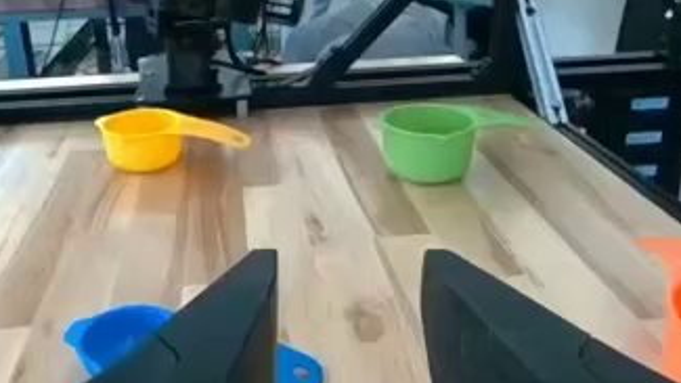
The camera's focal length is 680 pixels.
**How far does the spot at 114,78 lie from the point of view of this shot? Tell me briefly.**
From the viewpoint of this photo, the spot at 114,78 is 80.8 centimetres away.

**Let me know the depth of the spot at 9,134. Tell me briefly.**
The z-distance from the camera to the spot at 9,134 is 69.1 centimetres.

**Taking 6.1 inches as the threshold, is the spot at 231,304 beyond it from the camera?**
No

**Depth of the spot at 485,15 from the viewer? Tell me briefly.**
Measured from the camera, the spot at 485,15 is 82.3 centimetres away.

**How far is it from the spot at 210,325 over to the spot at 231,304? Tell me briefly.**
Measured in 3D, the distance from the spot at 210,325 to the spot at 231,304 is 0.7 centimetres.

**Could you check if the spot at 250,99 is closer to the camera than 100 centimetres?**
Yes

